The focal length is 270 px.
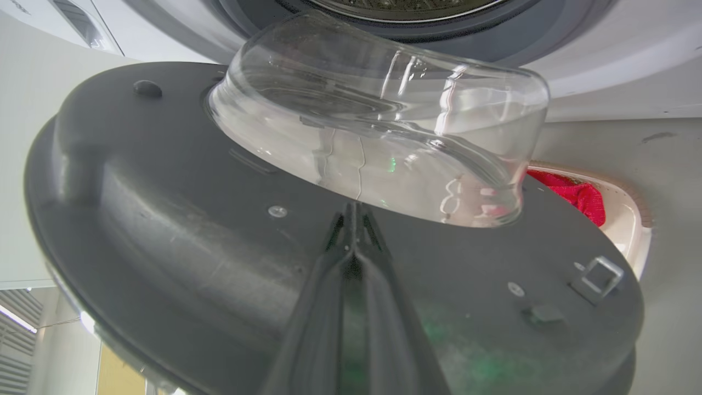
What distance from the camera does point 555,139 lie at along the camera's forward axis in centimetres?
54.2

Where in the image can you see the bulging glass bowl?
[384, 126]

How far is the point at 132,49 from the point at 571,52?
0.507 metres

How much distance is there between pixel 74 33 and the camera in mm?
301

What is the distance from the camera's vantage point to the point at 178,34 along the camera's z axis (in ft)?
1.032

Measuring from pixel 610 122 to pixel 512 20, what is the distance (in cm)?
36.2

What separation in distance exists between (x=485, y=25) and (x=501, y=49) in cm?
4.9

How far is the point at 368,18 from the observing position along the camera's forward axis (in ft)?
1.423

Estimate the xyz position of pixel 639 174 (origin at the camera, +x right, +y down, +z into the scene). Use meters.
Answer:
(0.500, -0.034, 0.442)

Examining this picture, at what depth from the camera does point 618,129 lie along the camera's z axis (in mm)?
463

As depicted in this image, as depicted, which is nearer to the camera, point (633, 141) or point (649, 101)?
point (649, 101)

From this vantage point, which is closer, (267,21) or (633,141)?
(267,21)

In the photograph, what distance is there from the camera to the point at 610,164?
47.3 cm

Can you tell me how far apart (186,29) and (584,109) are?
536 millimetres

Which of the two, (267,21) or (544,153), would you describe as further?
(544,153)

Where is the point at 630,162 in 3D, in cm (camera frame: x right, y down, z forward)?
(49.3, -5.6, 45.2)

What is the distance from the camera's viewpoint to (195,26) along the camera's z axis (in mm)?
303

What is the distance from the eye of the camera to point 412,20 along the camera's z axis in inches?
16.16
